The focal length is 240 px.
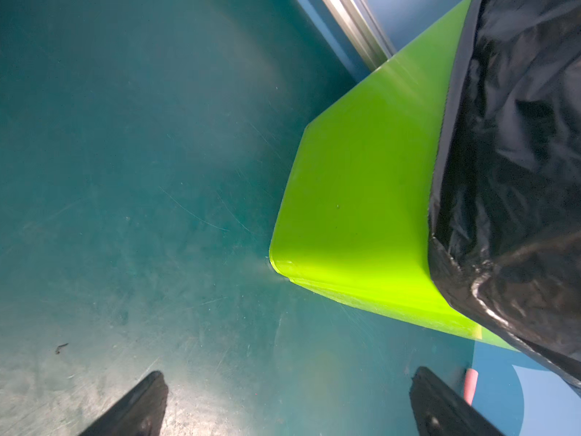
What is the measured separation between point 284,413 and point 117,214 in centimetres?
30.0

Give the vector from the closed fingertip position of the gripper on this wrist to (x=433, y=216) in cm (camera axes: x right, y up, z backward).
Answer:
(8.4, 5.9, -5.3)

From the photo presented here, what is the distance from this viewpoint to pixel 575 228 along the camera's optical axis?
0.317 feet

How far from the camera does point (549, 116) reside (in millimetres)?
115

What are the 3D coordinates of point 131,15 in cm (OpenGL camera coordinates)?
(-15.7, 18.5, -25.7)

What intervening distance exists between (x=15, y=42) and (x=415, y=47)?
333 mm

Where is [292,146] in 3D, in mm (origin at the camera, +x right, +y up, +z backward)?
(2, 92, -359)

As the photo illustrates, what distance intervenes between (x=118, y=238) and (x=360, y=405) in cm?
42.7

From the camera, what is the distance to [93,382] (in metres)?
0.201

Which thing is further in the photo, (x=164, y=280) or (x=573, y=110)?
(x=164, y=280)

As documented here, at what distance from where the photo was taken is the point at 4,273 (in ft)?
0.594

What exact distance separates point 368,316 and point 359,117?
313 mm

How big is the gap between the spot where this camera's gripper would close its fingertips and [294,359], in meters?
0.265

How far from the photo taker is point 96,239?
0.216 metres

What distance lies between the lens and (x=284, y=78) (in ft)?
1.195

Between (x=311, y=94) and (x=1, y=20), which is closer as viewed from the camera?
(x=1, y=20)

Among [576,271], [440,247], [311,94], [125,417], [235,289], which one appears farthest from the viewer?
[311,94]

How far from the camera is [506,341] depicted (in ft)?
0.459

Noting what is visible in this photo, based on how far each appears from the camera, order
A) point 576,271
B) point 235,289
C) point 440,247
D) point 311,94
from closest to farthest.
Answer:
point 576,271, point 440,247, point 235,289, point 311,94

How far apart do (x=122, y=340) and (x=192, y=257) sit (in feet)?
0.307

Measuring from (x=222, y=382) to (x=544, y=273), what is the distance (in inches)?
11.41

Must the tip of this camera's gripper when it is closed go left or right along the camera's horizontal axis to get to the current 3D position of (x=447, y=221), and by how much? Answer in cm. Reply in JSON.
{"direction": "right", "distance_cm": 9.0}

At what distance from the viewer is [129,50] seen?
25.1 centimetres

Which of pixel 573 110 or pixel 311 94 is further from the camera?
pixel 311 94

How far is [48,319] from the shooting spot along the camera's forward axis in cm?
19.0

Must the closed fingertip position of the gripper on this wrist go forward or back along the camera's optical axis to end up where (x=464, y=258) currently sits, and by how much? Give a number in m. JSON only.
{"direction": "forward", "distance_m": 0.037}

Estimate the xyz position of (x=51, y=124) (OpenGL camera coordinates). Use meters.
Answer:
(-0.201, 0.073, -0.209)
